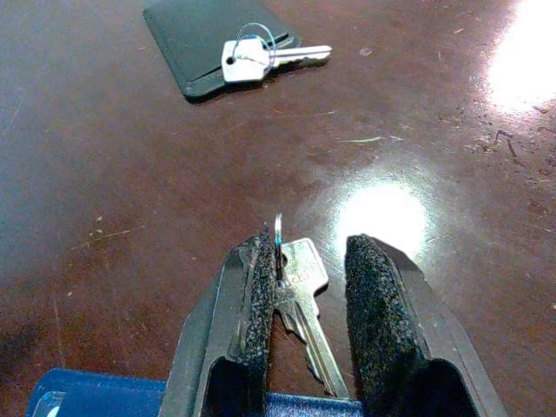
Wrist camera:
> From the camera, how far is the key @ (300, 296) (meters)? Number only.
0.110
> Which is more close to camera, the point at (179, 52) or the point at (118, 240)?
point at (118, 240)
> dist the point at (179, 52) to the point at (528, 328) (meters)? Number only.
0.198
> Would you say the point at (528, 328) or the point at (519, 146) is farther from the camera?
point at (519, 146)
